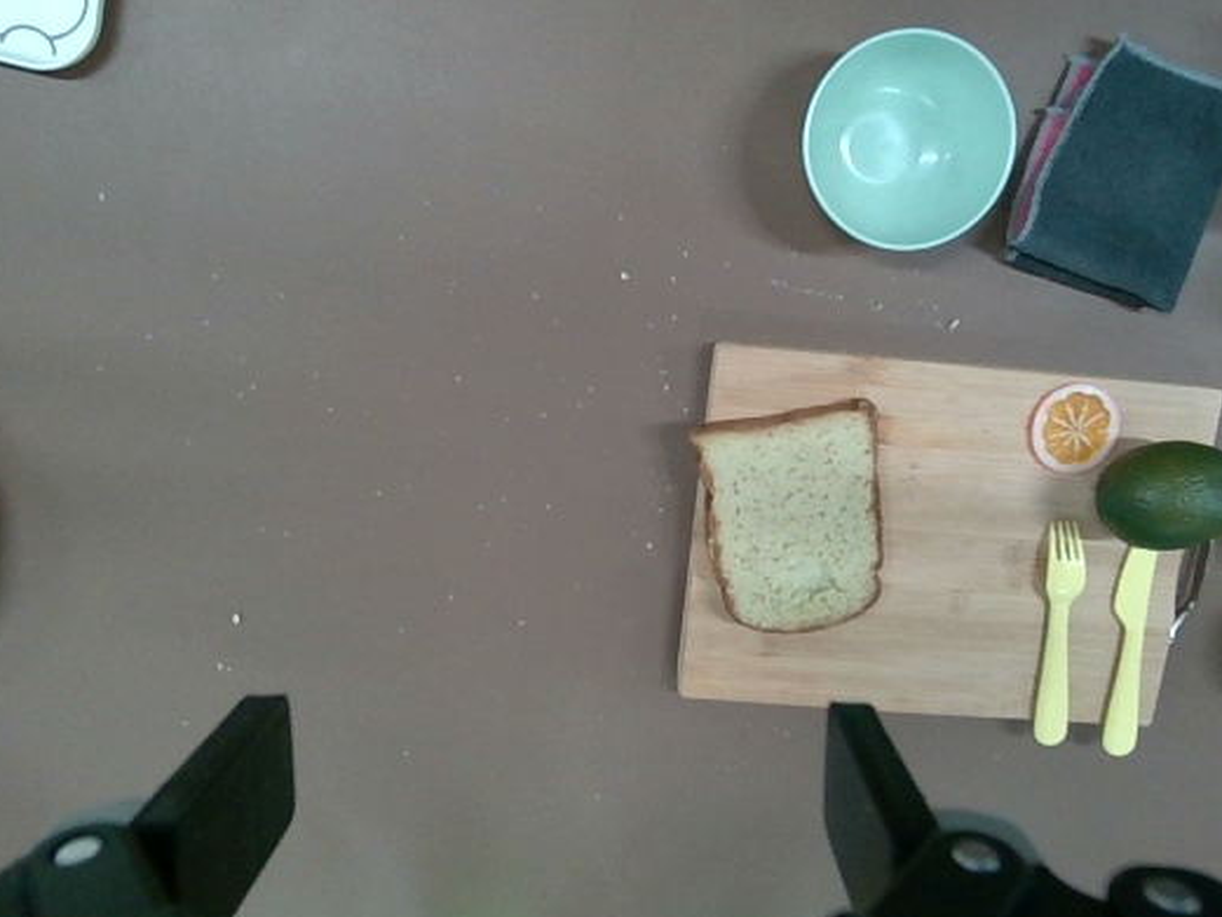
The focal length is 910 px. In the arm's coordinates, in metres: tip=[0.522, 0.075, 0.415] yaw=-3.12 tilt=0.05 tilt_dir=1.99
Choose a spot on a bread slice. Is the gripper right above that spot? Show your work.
Bread slice: at (791, 477)
Where the gripper would land: (591, 382)
Error right in the image ≈ 0.122 m
Error up in the image ≈ -0.056 m
Image right, in the arm's axes = (cos(yaw), sin(yaw)) = (cos(-3.12), sin(-3.12)) = (-1.000, -0.022)
Image up, in the arm's axes = (-sin(yaw), cos(yaw)) = (0.022, -1.000)
Move = error right · image right + error up · image up = 0.122 · (-1.000, -0.022) + (-0.056) · (0.022, -1.000) = (-0.123, 0.053) m
Target = tip + move = (0.522, 0.075) + (-0.123, 0.053) = (0.399, 0.128) m
Distance to move = √((-0.123)² + 0.053²) = 0.134 m
Lined up (within 0.02 m)? 0.134 ≥ 0.02, so no
